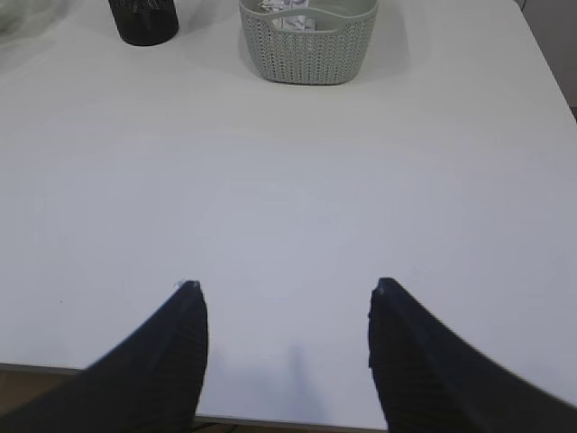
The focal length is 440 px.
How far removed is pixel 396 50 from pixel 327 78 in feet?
0.387

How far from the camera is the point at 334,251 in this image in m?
0.380

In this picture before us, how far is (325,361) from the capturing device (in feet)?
1.059

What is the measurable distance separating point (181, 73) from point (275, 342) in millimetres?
356

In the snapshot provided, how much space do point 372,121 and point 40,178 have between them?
0.345m

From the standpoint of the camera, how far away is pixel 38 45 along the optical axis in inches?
22.90

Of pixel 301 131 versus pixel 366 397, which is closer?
pixel 366 397

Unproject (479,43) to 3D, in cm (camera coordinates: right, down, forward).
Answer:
(24.1, -19.9, 56.9)

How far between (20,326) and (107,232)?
3.84 inches

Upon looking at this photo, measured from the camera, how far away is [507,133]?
46.7cm

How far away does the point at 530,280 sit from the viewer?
1.181 feet

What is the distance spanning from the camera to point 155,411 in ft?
0.253

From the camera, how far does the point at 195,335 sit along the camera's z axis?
10.3cm

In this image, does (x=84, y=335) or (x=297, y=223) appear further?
(x=297, y=223)

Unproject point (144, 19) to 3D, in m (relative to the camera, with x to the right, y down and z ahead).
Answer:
(-0.180, -0.223, 0.552)

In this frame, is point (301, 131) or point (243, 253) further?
point (301, 131)

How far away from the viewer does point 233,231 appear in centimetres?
39.5
